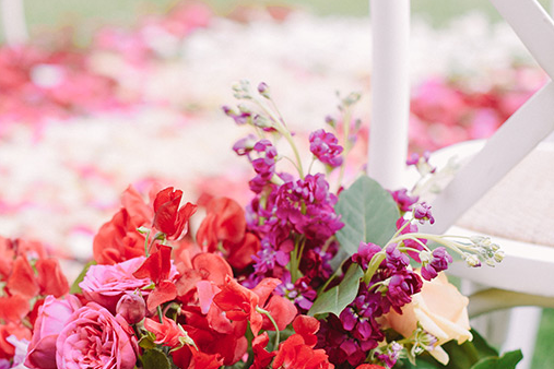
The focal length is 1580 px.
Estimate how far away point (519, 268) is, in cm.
133.9
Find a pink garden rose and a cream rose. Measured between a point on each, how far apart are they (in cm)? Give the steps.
Pink garden rose: pixel (95, 349), depth ~ 119.3 cm
Cream rose: pixel (434, 316), depth ~ 125.5 cm
Difference in the image plane ~ 26.8 cm
Depth difference = 125.5 - 119.3 = 6.2 cm
Straight-line distance = sqrt(difference in the image plane**2 + depth difference**2) = sqrt(26.8**2 + 6.2**2) = 27.5 cm
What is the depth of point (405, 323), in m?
1.275
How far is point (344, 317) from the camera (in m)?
1.243
